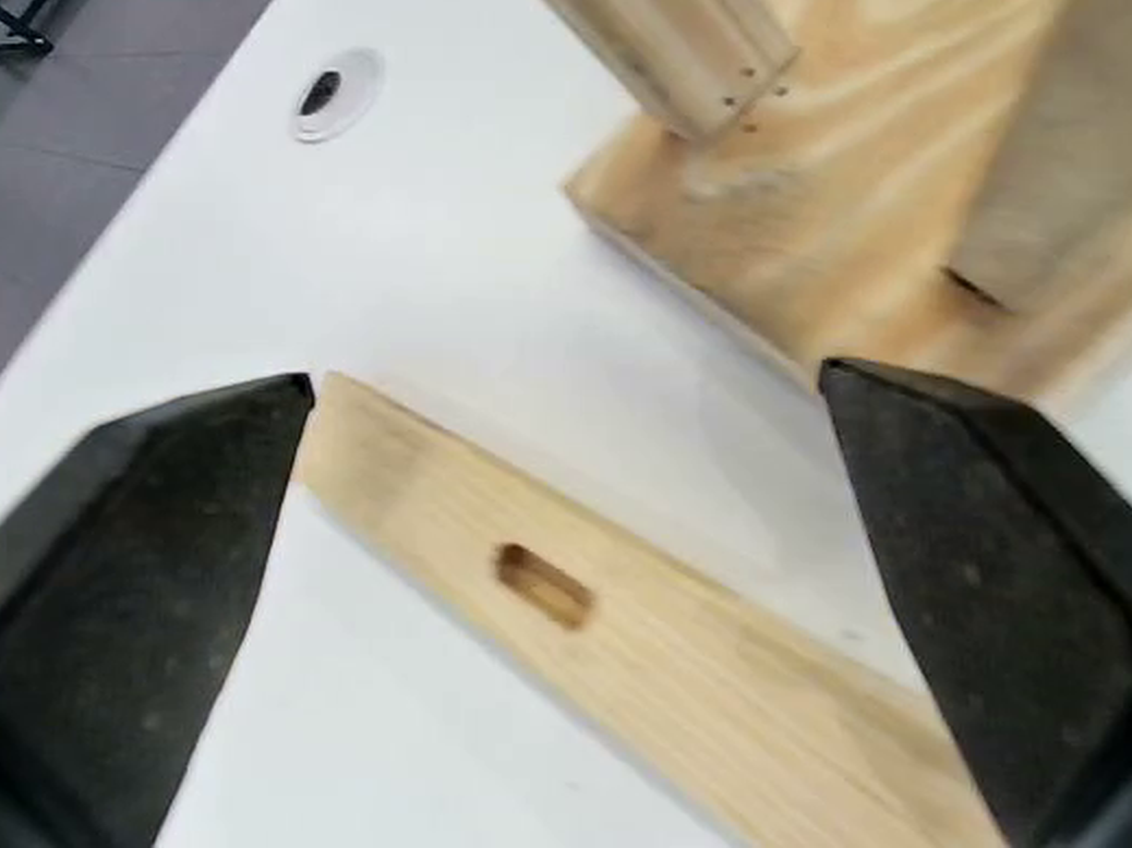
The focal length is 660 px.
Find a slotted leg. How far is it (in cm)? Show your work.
Location: (635, 639)
Edge pixels: (599, 728), (689, 568)
Apparent span = √((689 − 599)² + (728 − 568)²) = 184 px
Actual span ≈ 4.1 cm
Distance = focal length × actual span ÷ apparent span = 660 × 4.1 ÷ 184 = 14.7 cm
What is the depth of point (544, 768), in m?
0.16
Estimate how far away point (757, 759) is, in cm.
13.4
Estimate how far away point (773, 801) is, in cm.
13.0
